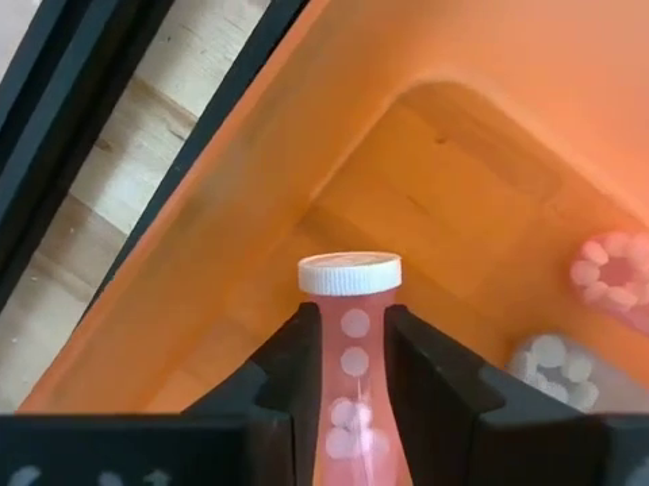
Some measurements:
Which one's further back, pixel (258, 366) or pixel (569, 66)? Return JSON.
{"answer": "pixel (569, 66)"}
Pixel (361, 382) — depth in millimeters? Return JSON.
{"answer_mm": 106}
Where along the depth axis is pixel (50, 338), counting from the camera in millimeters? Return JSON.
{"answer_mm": 145}
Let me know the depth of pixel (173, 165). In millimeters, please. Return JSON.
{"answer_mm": 123}
